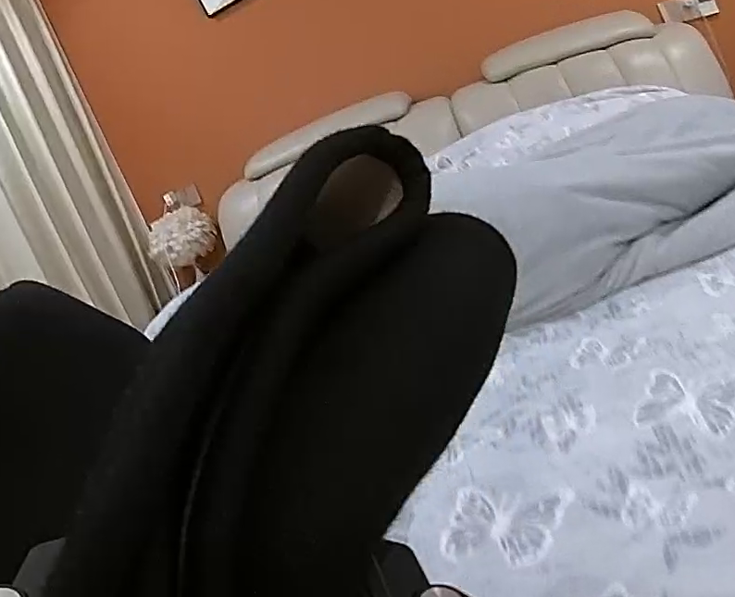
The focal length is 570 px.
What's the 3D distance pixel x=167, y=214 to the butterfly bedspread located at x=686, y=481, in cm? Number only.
232.9
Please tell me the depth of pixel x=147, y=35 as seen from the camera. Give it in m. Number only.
2.136
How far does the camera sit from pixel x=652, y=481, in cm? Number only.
48.3
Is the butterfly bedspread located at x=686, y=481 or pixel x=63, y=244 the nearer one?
butterfly bedspread located at x=686, y=481
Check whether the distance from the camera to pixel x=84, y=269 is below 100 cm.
No
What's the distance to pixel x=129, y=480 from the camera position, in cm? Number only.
7.4
